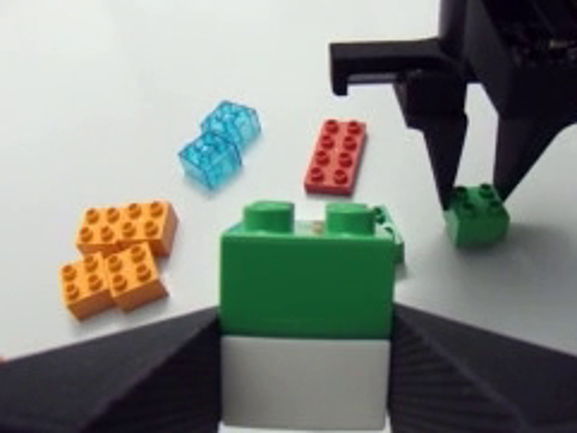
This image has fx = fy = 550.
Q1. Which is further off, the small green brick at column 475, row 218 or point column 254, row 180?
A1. point column 254, row 180

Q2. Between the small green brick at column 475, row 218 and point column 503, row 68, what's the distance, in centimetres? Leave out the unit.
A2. 12.4

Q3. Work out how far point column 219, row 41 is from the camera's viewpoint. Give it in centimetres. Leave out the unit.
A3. 50.6

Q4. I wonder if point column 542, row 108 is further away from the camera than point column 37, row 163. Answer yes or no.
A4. No

